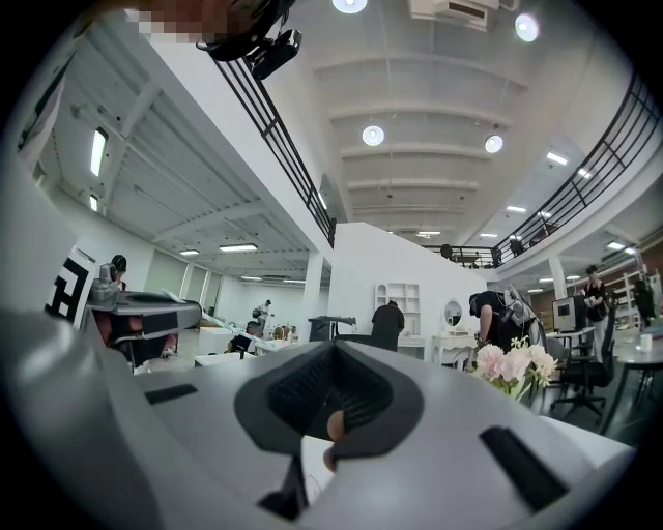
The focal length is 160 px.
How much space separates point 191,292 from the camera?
5.455 meters

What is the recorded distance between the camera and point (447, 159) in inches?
175.49

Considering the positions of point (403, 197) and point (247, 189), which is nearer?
point (247, 189)

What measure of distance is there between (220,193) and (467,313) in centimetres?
583.5

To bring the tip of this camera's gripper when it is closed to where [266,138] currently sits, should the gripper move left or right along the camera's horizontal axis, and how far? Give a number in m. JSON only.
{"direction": "left", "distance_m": 0.909}

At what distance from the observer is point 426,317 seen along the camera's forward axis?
10.624 feet

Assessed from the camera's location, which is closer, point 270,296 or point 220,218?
point 220,218

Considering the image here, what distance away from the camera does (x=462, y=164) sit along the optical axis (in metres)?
4.381

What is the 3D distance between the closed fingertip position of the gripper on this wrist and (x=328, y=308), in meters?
3.964

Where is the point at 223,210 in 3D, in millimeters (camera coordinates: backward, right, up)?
(-2429, -2002, 987)

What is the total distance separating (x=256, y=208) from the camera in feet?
7.236

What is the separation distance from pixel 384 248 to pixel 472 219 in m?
6.193

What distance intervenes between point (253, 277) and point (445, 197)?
9418mm

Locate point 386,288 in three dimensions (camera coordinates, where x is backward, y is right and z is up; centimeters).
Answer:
(-355.6, 126.1, -55.5)

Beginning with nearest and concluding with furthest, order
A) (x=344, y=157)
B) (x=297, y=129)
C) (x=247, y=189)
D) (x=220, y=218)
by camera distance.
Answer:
1. (x=247, y=189)
2. (x=220, y=218)
3. (x=297, y=129)
4. (x=344, y=157)

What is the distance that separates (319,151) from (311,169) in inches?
27.93

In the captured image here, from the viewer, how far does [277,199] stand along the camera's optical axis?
1.849m

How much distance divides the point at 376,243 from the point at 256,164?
11.198 ft

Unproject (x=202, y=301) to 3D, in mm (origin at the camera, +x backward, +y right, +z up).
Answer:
(-5683, -5807, -1647)

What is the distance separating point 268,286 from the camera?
6.795m

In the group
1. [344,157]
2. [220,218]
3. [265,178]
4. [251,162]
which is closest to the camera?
[251,162]

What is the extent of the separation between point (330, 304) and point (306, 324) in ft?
3.632

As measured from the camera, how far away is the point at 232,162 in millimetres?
1270

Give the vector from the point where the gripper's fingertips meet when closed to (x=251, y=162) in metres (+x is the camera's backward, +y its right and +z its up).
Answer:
(-1.249, -0.850, 1.128)

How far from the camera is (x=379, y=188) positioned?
20.809 feet

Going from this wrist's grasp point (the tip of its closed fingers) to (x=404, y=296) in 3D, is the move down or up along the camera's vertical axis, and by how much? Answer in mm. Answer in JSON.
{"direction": "down", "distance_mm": 689}

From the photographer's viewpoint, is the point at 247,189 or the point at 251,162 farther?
the point at 247,189
